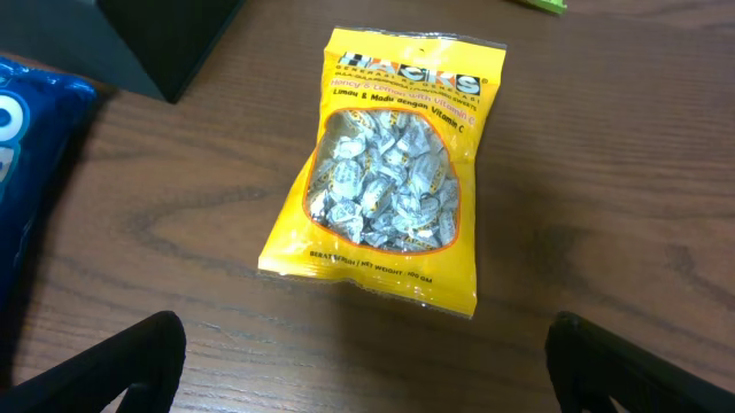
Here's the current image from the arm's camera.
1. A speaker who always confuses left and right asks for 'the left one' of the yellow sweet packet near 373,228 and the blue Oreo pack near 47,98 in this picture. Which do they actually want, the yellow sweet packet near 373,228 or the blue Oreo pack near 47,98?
the yellow sweet packet
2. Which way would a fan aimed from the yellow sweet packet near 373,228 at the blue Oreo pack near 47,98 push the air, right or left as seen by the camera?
left
